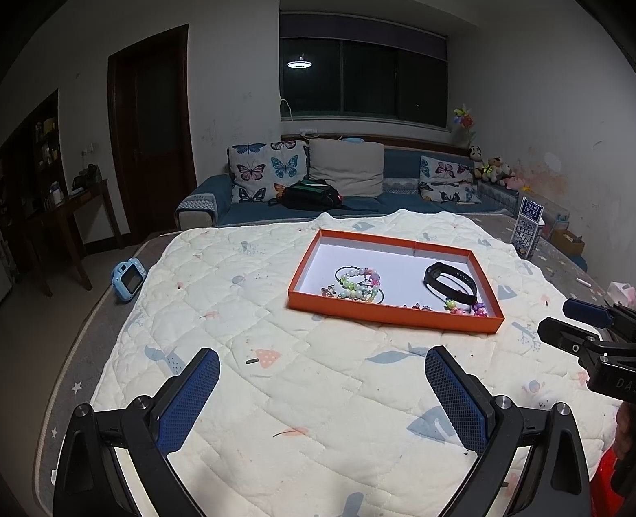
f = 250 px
Estimate how far from the lens the spot at pixel (170,393) is. Roughly is fine. Answer in a sentence.
Answer: I'd estimate 7 cm.
Find the distance between the spot at pixel (354,66) and the spot at pixel (170,393). Roughly is fine. Tell me briefly.
Answer: Roughly 310 cm in a straight line.
What's the depth of the spot at pixel (267,284) in this frame? Roughly is fine. Answer in a sentence.
Answer: It's 38 cm away.
